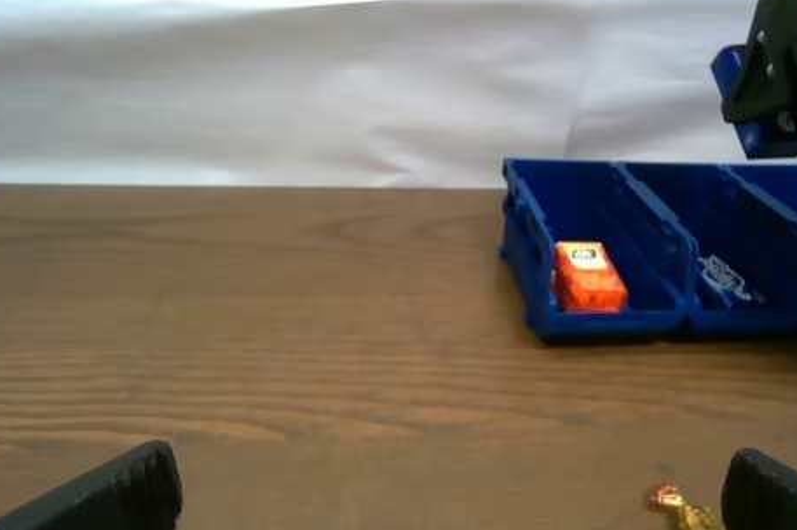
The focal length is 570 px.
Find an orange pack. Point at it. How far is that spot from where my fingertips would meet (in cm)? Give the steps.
Where the fingertips would meet: pixel (440, 482), depth ≈ 9.6 cm
Orange pack: pixel (586, 279), depth ≈ 39.5 cm
Ahead = object depth − fingertip depth = 39.5 − 9.6 = 29.9 cm
Right of the fingertips ≈ 10.3 cm
Down from the fingertips ≈ -3.1 cm
Straight-line distance = √(ahead² + right² + down²) = √(29.9² + 10.3² + (-3.1)²) = 31.8 cm
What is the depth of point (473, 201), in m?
0.608
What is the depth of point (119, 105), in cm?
55.5
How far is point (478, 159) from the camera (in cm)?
61.5
